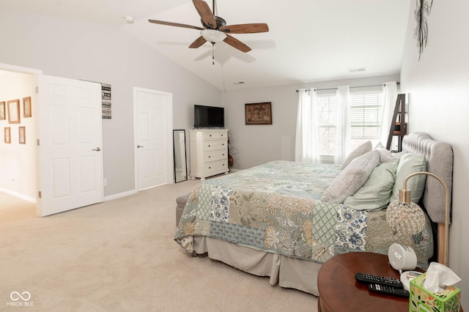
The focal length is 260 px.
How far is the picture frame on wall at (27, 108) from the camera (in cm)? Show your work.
Opposite edges: (26, 96), (27, 117)
Physical size ≈ 34.5 cm
Size in pixels = √((27 - 26)² + (117 - 96)²) = 21 px
Distance = focal length · physical size / size in pixels = 260 · 34.5 / 21 = 427.1 cm
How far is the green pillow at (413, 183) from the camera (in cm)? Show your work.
Opposite edges: (421, 154), (412, 201)
Physical size ≈ 29.0 cm
Size in pixels = √((421 - 412)² + (201 - 154)²) = 48 px
Distance = focal length · physical size / size in pixels = 260 · 29.0 / 48 = 157.1 cm
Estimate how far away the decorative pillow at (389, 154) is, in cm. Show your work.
Opposite edges: (372, 148), (399, 159)
Physical size ≈ 25.7 cm
Size in pixels = √((399 - 372)² + (159 - 148)²) = 29 px
Distance = focal length · physical size / size in pixels = 260 · 25.7 / 29 = 230.4 cm
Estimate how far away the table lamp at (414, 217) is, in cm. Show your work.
Opposite edges: (440, 178), (440, 263)
Physical size ≈ 33.4 cm
Size in pixels = 263 - 178 = 85 px
Distance = focal length · physical size / size in pixels = 260 · 33.4 / 85 = 102.2 cm
